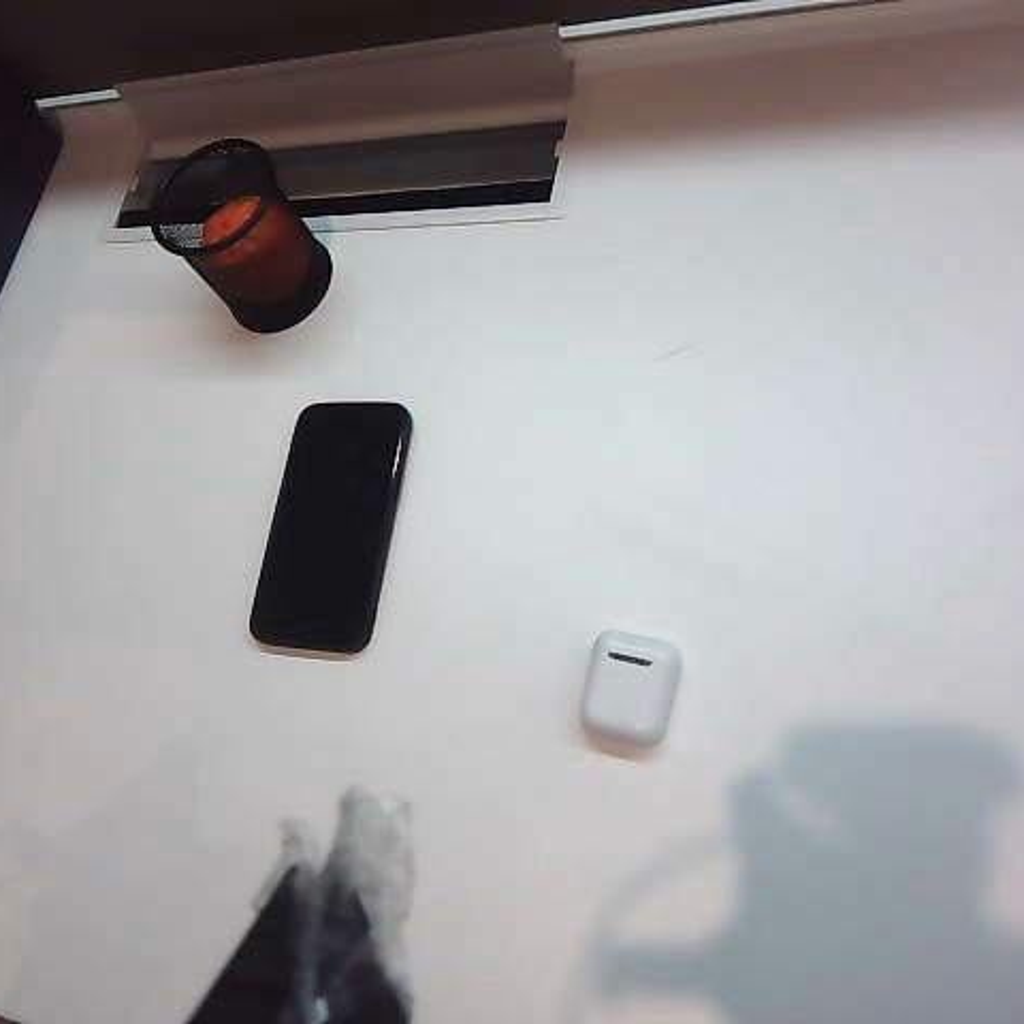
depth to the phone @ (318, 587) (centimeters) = 58.6
